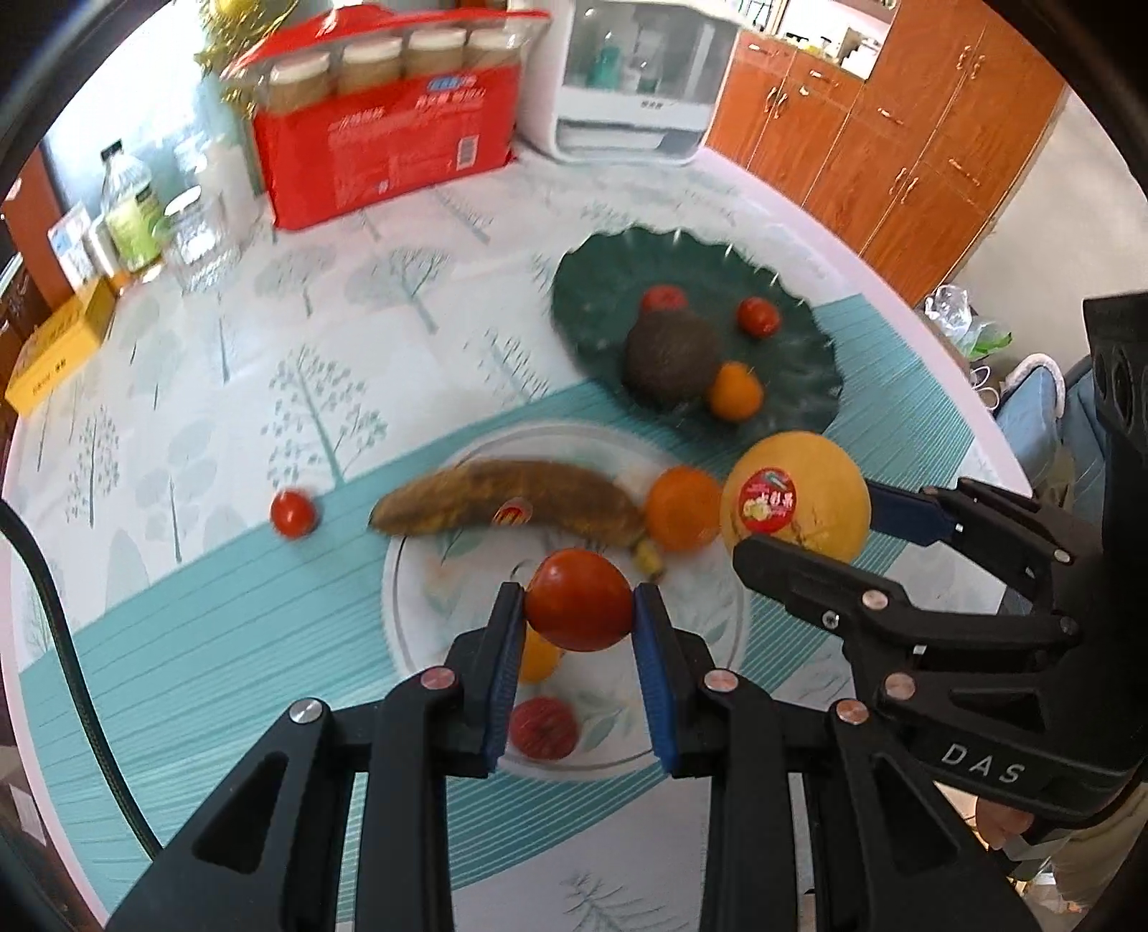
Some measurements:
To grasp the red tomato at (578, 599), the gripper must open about 3 centimetres.
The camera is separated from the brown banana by 21 centimetres.
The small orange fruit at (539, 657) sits 19 centimetres from the camera.
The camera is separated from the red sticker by 12 centimetres.
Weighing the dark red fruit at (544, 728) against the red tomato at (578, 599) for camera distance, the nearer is the red tomato.
